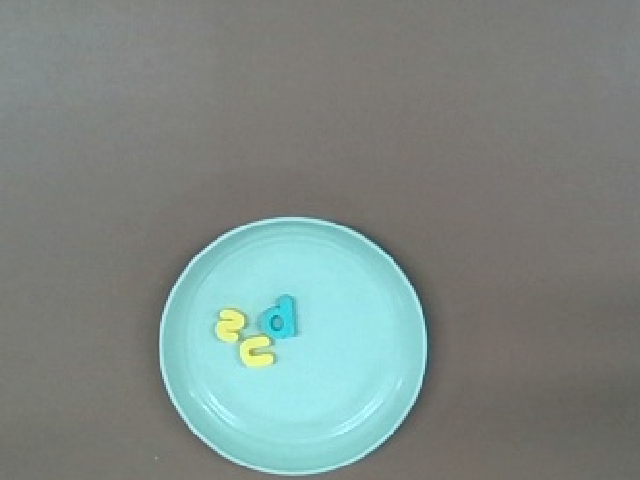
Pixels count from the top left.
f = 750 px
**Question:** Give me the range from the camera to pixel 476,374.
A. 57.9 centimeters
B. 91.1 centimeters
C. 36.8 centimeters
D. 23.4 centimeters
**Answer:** A. 57.9 centimeters

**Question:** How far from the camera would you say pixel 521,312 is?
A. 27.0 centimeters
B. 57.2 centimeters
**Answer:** B. 57.2 centimeters

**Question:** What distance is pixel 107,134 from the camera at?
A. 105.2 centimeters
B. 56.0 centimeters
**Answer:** B. 56.0 centimeters

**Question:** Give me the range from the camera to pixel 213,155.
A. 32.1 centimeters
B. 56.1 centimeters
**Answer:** B. 56.1 centimeters

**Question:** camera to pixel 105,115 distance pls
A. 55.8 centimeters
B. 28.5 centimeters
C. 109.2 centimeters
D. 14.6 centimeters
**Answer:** A. 55.8 centimeters

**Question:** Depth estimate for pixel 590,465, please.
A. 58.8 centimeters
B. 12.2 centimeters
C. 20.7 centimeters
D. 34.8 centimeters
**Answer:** A. 58.8 centimeters

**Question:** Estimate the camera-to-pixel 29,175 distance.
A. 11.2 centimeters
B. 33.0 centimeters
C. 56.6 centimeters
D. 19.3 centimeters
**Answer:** C. 56.6 centimeters

